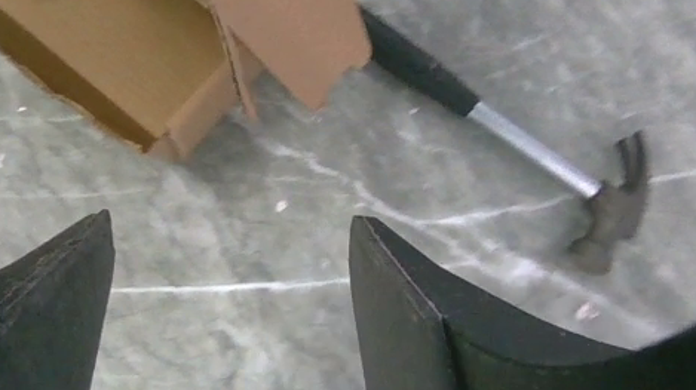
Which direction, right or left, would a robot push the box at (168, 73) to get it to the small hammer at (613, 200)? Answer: right
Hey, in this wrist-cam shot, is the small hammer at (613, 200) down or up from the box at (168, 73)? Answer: down
